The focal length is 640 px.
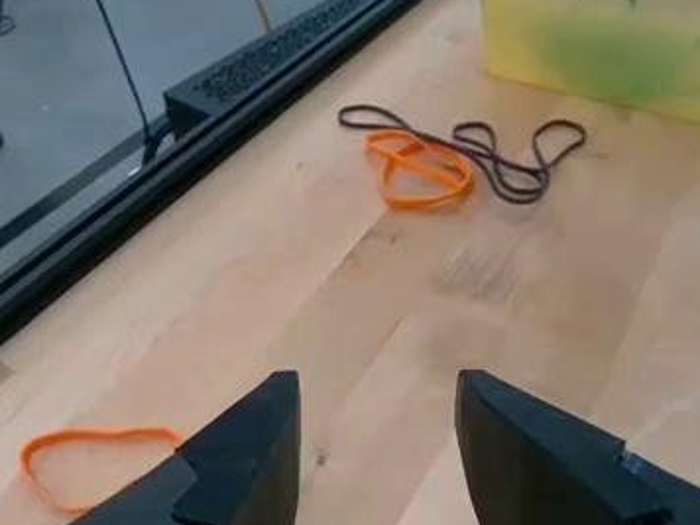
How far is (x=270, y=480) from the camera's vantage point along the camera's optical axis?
76 mm

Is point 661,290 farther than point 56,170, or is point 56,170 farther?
point 56,170

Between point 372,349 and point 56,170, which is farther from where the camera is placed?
point 56,170

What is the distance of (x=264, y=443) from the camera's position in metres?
0.076

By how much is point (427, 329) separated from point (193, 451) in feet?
0.798

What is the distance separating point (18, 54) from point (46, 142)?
0.664 meters

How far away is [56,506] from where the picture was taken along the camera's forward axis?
245mm

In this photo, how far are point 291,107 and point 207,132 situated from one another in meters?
0.075

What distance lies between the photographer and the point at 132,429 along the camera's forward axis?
269 mm

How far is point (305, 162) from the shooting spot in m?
0.407

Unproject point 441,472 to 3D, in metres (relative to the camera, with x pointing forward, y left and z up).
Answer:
(0.257, -0.037, -0.086)

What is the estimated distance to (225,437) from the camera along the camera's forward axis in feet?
0.253

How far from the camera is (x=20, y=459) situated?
0.258 m

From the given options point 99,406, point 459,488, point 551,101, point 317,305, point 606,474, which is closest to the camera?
point 606,474

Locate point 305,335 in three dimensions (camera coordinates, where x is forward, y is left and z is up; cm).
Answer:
(30.9, 2.2, -3.6)

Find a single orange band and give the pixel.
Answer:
(101, 455)

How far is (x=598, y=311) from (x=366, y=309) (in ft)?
0.373

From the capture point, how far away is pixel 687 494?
0.212 feet
